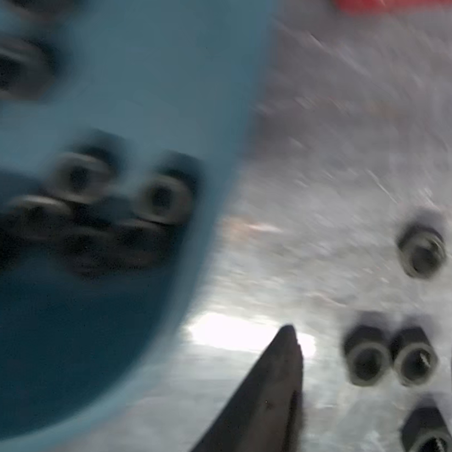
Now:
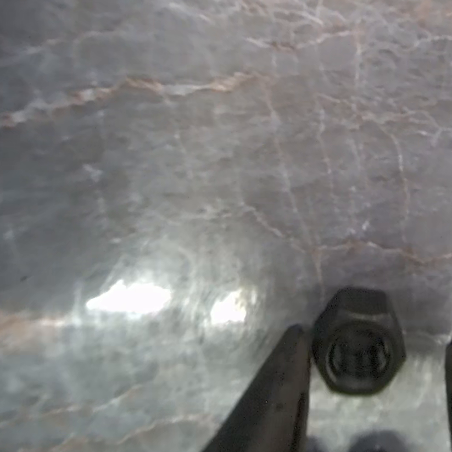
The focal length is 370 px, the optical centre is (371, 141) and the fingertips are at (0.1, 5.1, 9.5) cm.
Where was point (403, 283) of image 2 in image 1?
[443, 225]
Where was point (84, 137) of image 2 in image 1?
[296, 124]
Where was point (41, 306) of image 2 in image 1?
[256, 218]
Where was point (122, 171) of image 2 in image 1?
[312, 146]
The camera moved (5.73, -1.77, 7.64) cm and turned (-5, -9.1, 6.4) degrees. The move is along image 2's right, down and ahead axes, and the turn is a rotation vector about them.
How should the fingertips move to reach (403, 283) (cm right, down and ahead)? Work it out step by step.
In image 1: (443, 225)
Lens distortion: small
With the camera's turn undone = (443, 225) rotated by (5, 9.1, -6.4) degrees = (512, 183)
Shift in x = 512 - 403 = 109 px
Pixels from centre = 512 - 371 = 141 px
Depth = (focal length * move right - pixels from centre * move ahead) / shift = (370 * 5.73 - 141 * 7.64) / 109 = (2120.1 - 1077.24) / 109 = 1042.86 / 109 = 9.6 cm
Right of the camera ≈ 0.8 cm
Down from the camera ≈ 3.4 cm
From the fingertips = (right, down, depth) - fingertips = (0.8, 3.4, 9.6) - (0.1, 5.1, 9.5) = (0.7, -1.7, 0.1) cm
Would the fingertips close on that exact spot? maybe
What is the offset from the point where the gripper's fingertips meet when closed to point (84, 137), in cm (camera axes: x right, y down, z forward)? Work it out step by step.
In image 1: (296, 124)
Lens distortion: small
With the camera's turn undone = (296, 124) rotated by (5, 9.1, -6.4) degrees = (352, 97)
Shift in x = 352 - 84 = 268 px
Pixels from centre = 352 - 371 = -19 px
Depth = (focal length * move right - pixels from centre * move ahead) / shift = (370 * 5.73 - (-19) * 7.64) / 268 = (2120.1 - (-145.16)) / 268 = 2265.26 / 268 = 8.5 cm
Right of the camera = (x - centre x) * depth / focal length = (84 - 371) * 8.5 / 370 = -6.6 cm
Down from the camera = (y - centre y) * depth / focal length = (137 - 141) * 8.5 / 370 = -0.1 cm
From the fingertips = (right, down, depth) - fingertips = (-6.6, -0.1, 8.5) - (0.1, 5.1, 9.5) = (-6.7, -5.2, -1.0) cm
Would the fingertips close on that exact spot? no
